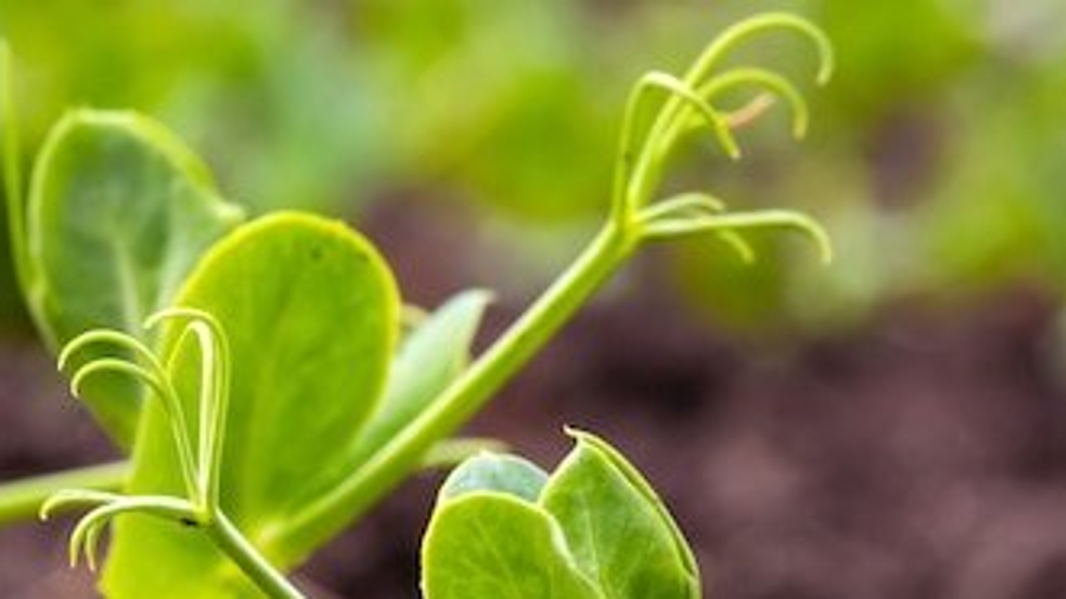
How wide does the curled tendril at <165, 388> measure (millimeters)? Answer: 17 millimeters.
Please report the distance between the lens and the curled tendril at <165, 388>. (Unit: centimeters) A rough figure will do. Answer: 32 centimeters.
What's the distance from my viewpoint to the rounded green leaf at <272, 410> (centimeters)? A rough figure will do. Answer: 35 centimeters.
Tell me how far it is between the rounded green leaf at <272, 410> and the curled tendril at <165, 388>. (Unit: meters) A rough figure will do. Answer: 0.04 meters.
